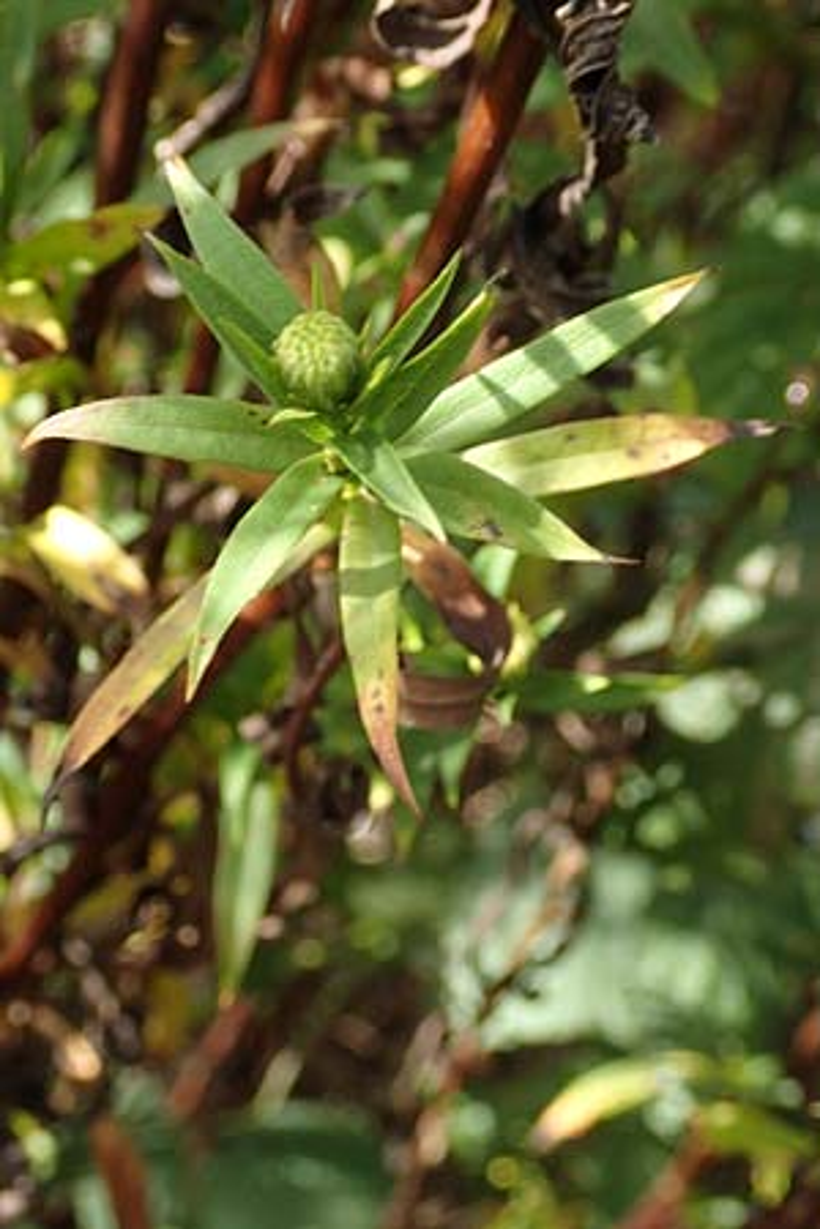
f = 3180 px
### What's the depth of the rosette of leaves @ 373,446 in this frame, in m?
0.472 m.

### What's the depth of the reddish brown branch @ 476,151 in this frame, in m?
0.517 m.

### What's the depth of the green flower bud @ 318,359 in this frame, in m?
0.469 m.

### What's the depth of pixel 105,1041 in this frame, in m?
0.688 m.

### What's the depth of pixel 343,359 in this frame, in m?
0.470 m.

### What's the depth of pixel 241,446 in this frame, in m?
0.474 m.

